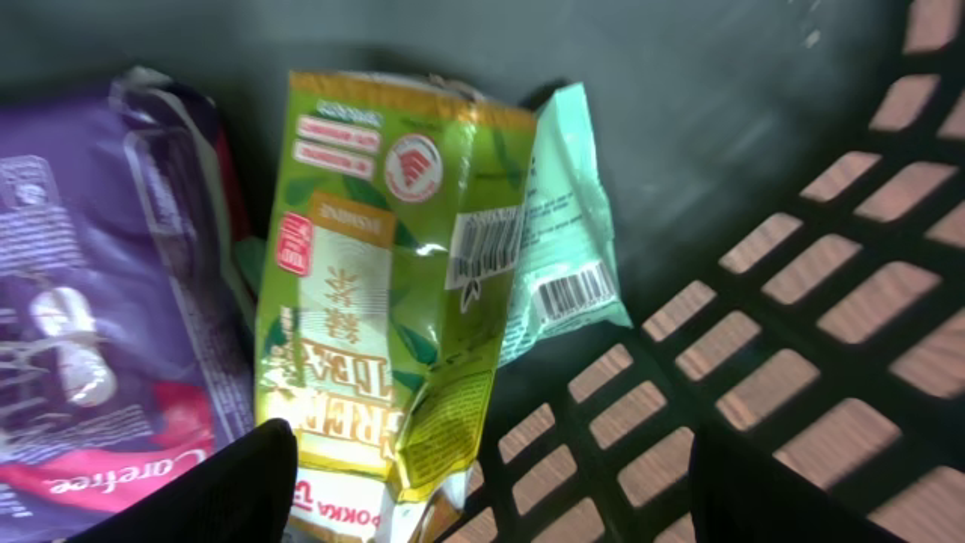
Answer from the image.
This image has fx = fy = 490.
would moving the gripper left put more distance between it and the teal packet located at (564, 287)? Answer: yep
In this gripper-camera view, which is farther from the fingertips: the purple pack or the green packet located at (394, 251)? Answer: the purple pack
